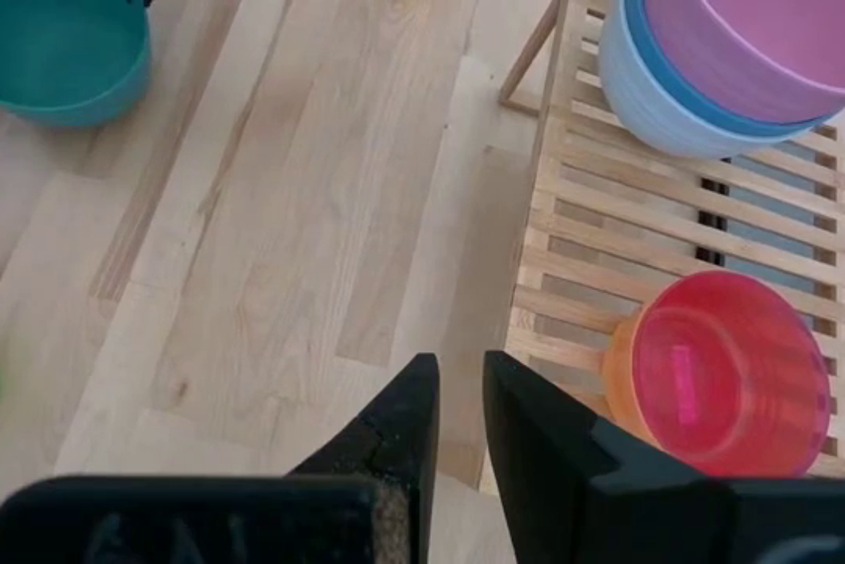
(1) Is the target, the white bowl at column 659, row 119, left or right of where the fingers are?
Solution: It's right for the white bowl at column 659, row 119.
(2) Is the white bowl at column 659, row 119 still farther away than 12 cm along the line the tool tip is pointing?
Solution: yes
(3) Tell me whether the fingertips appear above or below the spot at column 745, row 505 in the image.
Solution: The fingertips appear above the spot at column 745, row 505 in the image.
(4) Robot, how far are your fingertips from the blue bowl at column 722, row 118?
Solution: About 25.5 cm from the blue bowl at column 722, row 118.
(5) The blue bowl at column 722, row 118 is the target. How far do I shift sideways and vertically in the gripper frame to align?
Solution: The gripper should go 16.0 cm to the right and 4.4 cm up.
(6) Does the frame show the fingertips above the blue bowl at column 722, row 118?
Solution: No.
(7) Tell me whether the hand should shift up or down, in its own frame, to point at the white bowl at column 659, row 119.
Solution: Move the gripper up.
